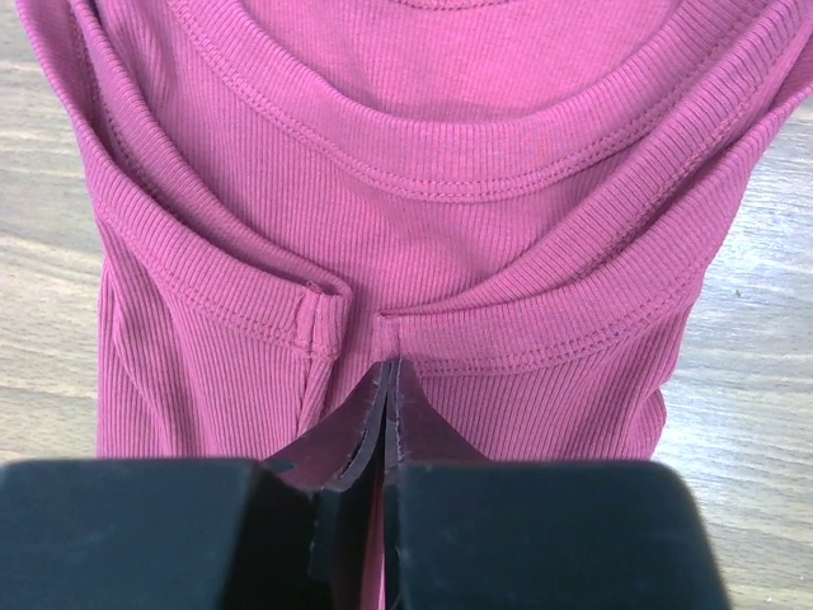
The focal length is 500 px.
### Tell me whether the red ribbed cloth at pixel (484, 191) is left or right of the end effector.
Right

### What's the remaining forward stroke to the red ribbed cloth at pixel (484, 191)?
35 mm

